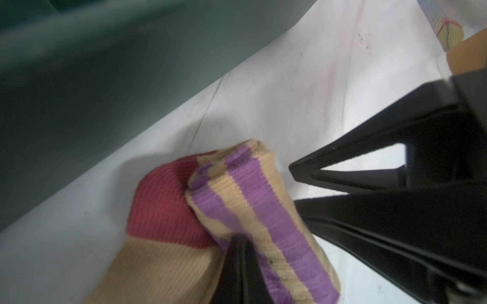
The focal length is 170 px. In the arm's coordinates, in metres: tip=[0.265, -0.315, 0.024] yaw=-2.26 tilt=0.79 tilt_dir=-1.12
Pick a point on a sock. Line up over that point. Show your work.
Sock: pixel (239, 200)
Spot straight below the gripper: (230, 239)
Error right in the image ≈ -0.010 m, ignoring height (the point only appears right of the landing spot because of the viewpoint)
Error up in the image ≈ 0.024 m
Image right, in the arm's axes = (cos(yaw), sin(yaw)) = (cos(-2.26), sin(-2.26)) = (-0.636, -0.772)
Image up, in the arm's axes = (-sin(yaw), cos(yaw)) = (0.772, -0.636)
Move = error right × image right + error up × image up = -0.010 × (-0.636, -0.772) + 0.024 × (0.772, -0.636) = (0.025, -0.008) m
Goal = tip + move = (0.265, -0.315) + (0.025, -0.008) = (0.290, -0.323) m
Distance to move = √(0.025² + (-0.008)²) = 0.026 m
Lined up before moving (within 0.02 m)? 0.026 ≥ 0.02, so no
